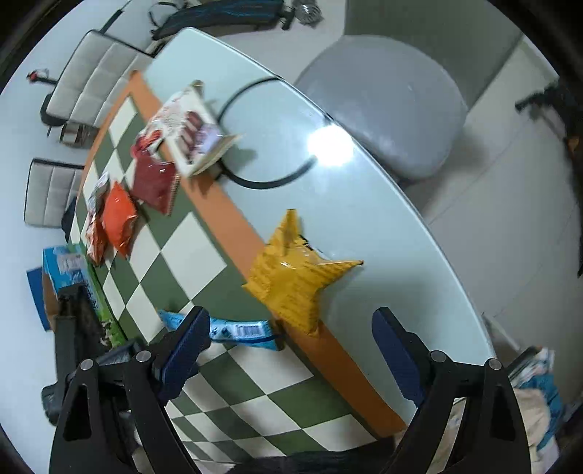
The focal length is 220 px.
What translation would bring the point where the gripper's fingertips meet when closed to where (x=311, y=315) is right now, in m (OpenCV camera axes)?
(0.017, 0.019, 0.046)

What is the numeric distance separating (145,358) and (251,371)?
0.190 metres

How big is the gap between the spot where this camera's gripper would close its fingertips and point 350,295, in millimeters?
77

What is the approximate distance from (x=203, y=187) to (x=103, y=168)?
26.6cm

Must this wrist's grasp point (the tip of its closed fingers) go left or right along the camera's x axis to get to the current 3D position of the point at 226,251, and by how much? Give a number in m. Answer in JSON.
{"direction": "left", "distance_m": 0.063}

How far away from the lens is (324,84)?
41.9 centimetres

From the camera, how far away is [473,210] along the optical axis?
0.659 meters

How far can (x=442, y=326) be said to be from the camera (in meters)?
0.163

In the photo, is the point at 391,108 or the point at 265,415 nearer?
the point at 265,415

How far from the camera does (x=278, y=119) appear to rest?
0.608 feet

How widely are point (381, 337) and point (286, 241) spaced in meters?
0.107

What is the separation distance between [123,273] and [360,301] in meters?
0.339

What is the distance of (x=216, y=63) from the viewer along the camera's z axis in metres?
0.195

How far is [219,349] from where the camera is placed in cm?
23.7

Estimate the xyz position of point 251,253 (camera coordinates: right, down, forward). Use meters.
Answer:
(-0.035, 0.006, 0.207)

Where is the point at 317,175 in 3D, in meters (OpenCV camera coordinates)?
(0.024, -0.061, 0.183)

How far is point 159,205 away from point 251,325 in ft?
0.571

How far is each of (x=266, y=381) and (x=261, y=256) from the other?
152mm

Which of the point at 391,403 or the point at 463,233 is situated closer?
the point at 391,403

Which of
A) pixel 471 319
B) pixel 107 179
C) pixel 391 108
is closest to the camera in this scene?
pixel 471 319

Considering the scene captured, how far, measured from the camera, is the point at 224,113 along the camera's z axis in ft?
0.657

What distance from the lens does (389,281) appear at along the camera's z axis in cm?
17.5

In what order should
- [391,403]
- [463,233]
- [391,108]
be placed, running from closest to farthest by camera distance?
[391,403], [391,108], [463,233]

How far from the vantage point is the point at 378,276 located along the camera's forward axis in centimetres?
17.7

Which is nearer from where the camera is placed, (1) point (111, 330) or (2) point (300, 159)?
(2) point (300, 159)

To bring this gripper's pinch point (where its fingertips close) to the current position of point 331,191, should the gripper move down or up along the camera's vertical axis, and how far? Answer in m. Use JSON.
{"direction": "up", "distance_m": 0.083}

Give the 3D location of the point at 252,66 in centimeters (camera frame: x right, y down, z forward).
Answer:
(-4.1, -19.8, 18.4)
